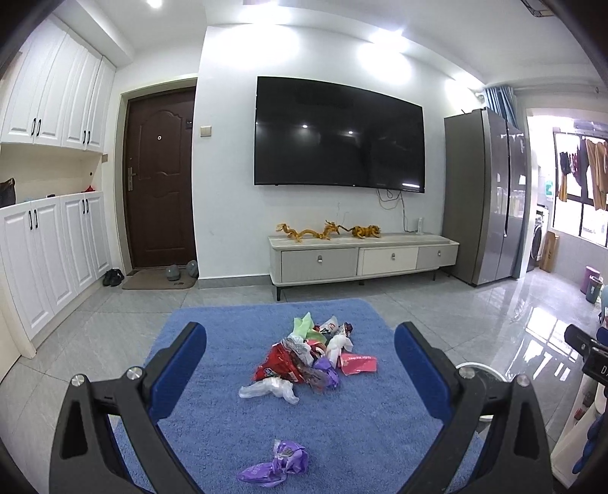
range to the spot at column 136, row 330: 1.17 metres.
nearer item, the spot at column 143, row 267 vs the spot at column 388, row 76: The spot at column 388, row 76.
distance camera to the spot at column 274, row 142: 1.56 metres.
